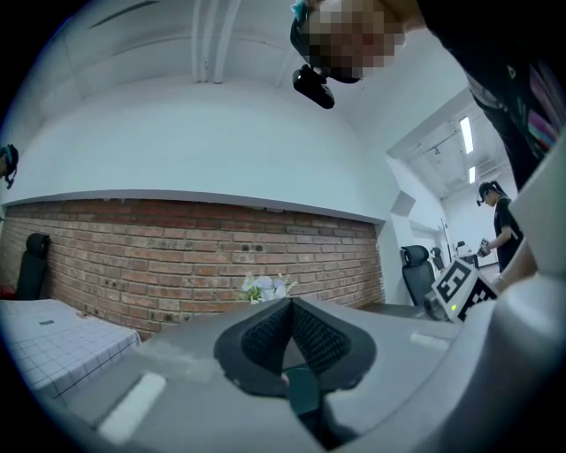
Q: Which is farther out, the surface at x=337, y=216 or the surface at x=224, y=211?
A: Comparing the surface at x=224, y=211 and the surface at x=337, y=216, the more distant object is the surface at x=337, y=216.
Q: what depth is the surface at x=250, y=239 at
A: In camera coordinates, the surface at x=250, y=239 has a depth of 70 cm.
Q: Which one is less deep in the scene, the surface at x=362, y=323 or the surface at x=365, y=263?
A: Weighing the surface at x=362, y=323 against the surface at x=365, y=263 for camera distance, the nearer is the surface at x=362, y=323.
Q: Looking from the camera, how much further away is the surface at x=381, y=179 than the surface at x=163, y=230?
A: The depth gap between the surface at x=163, y=230 and the farther surface at x=381, y=179 is 51 cm.
